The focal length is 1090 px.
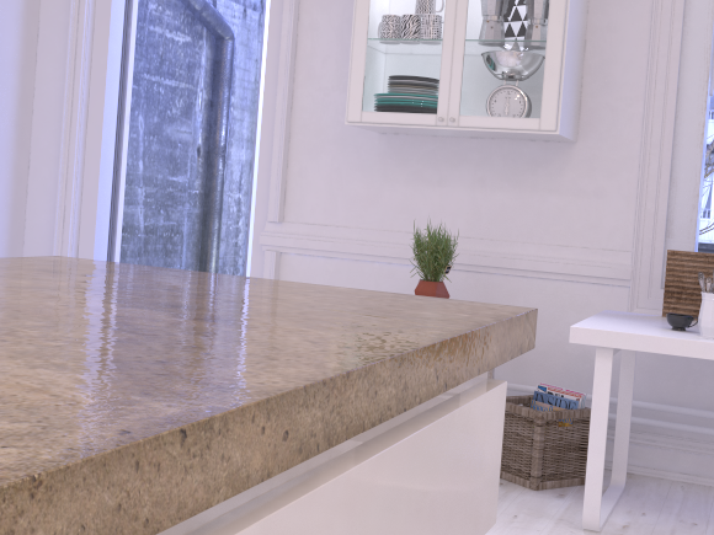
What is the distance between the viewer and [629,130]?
4.22m

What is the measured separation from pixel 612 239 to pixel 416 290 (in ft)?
2.73

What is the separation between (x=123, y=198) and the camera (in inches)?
209

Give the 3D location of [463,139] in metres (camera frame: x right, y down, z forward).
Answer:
(0.43, -0.52, 4.45)

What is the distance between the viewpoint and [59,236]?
512cm

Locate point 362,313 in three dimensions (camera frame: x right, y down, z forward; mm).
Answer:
(5, 43, 1041)

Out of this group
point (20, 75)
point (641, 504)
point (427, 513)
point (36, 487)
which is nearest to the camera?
point (36, 487)

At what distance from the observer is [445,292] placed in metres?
4.02

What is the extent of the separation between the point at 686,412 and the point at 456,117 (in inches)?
54.3

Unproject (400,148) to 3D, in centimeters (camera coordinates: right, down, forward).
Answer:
(18, -50, 454)

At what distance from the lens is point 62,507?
407 millimetres

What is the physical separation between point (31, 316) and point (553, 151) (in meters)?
3.69

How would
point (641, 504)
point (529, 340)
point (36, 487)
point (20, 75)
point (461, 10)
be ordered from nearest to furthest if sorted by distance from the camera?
point (36, 487) → point (529, 340) → point (641, 504) → point (461, 10) → point (20, 75)

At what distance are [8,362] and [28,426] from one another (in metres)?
0.16

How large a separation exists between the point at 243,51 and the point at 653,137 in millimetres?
2433

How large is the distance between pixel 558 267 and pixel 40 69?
8.68 ft

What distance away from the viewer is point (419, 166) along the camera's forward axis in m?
4.52

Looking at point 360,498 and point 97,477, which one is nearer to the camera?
point 97,477

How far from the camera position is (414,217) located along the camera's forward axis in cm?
453

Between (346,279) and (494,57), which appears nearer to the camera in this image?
(494,57)

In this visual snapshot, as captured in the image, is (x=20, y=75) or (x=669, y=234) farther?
(x=20, y=75)

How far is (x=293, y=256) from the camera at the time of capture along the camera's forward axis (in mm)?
4730

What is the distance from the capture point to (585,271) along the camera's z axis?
4.28 meters
